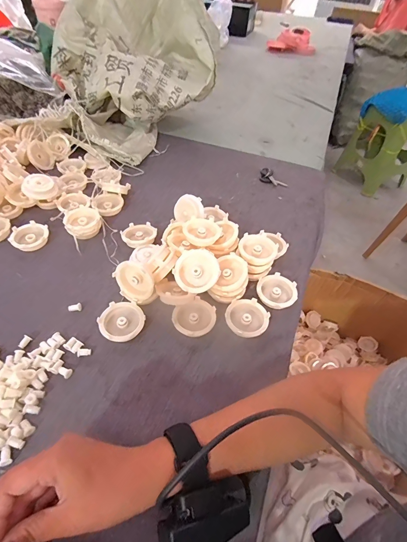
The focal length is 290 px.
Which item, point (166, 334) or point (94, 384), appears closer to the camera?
point (94, 384)

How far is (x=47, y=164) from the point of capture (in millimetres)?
622

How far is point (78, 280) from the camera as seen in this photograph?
433 mm

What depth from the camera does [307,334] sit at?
38.50 inches

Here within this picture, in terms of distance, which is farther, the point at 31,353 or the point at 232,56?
the point at 232,56

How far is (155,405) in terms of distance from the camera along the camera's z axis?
32.1 centimetres

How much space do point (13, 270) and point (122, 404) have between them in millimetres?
279

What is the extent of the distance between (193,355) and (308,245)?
0.306 m

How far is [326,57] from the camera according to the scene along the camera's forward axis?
1303 millimetres

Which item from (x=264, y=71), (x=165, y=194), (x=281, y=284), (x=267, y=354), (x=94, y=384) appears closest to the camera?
(x=94, y=384)

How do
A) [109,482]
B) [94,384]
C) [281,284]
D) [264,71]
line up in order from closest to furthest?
[109,482]
[94,384]
[281,284]
[264,71]

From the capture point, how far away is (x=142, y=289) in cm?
40.0

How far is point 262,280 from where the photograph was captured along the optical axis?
44.2cm

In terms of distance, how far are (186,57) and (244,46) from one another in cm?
89.5

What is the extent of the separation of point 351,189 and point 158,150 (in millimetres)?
1556

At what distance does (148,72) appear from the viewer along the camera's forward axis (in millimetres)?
625

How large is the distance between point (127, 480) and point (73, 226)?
380 mm

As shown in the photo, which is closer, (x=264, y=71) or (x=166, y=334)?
(x=166, y=334)

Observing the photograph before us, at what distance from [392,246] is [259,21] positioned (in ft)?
4.700

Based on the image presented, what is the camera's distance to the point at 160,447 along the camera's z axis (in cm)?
24.3

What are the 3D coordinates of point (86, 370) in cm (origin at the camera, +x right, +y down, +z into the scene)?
(-14.3, 12.2, 34.5)

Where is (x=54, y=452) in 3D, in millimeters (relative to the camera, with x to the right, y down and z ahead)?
(-112, 136, 210)

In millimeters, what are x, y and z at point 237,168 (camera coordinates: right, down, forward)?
(79, -237, 678)
